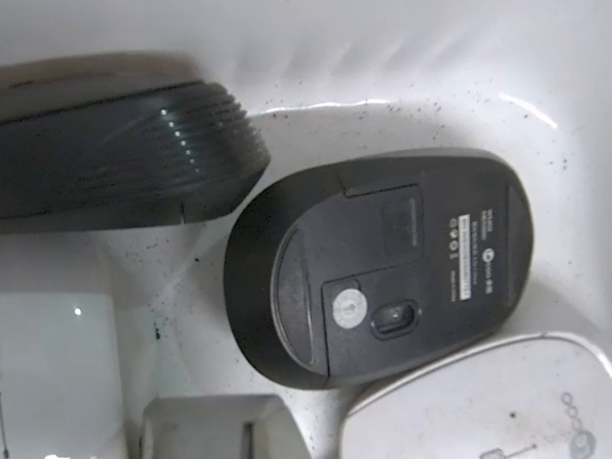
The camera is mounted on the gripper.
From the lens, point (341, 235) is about 14 centimetres away.
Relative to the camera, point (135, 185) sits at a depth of 10 centimetres.
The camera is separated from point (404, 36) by 15 centimetres.
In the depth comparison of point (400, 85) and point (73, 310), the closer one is point (73, 310).
